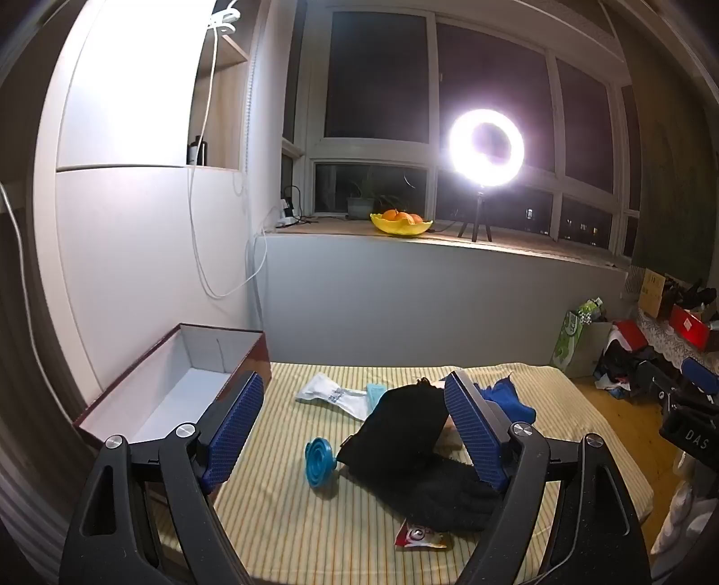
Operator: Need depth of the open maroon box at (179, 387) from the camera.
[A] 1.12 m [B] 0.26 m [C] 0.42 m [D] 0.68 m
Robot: [C] 0.42 m
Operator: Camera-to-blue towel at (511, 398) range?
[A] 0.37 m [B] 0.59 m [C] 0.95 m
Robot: [A] 0.37 m
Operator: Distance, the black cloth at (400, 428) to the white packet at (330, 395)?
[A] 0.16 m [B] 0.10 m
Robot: [A] 0.16 m
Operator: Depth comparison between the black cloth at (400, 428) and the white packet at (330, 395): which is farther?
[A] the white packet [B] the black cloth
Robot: [A] the white packet
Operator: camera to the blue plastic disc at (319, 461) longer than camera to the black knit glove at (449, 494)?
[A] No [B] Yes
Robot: [B] Yes
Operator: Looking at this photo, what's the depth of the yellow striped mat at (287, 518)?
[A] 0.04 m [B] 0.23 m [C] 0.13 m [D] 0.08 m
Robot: [B] 0.23 m
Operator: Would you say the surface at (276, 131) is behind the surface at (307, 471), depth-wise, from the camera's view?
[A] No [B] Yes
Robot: [B] Yes
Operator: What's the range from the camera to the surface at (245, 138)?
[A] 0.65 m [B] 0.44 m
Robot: [A] 0.65 m
